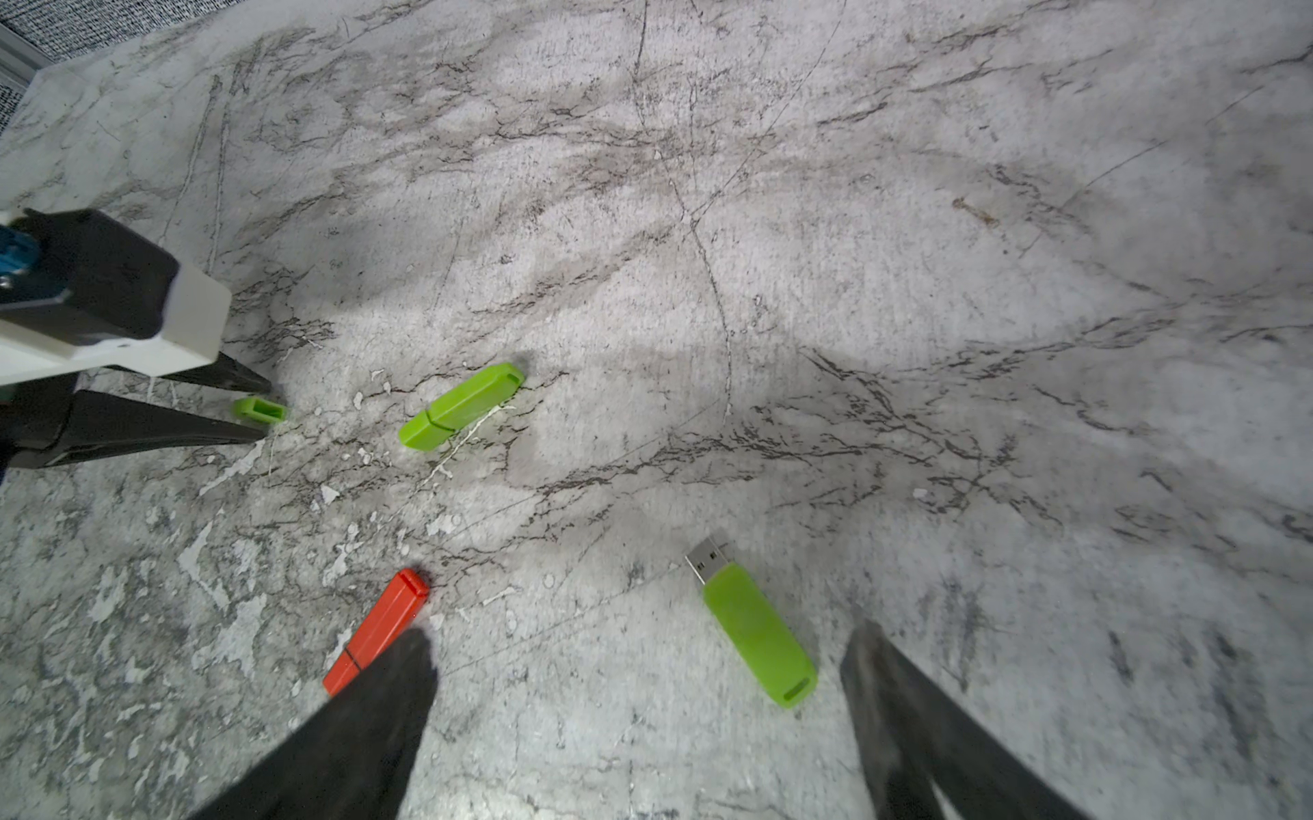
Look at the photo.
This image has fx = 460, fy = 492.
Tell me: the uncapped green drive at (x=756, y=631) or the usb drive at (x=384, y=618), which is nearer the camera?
uncapped green drive
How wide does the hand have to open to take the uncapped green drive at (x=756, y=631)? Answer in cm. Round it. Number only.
2
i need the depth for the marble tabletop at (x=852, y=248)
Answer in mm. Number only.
205
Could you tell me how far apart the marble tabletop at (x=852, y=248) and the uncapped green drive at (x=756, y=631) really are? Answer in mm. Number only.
156
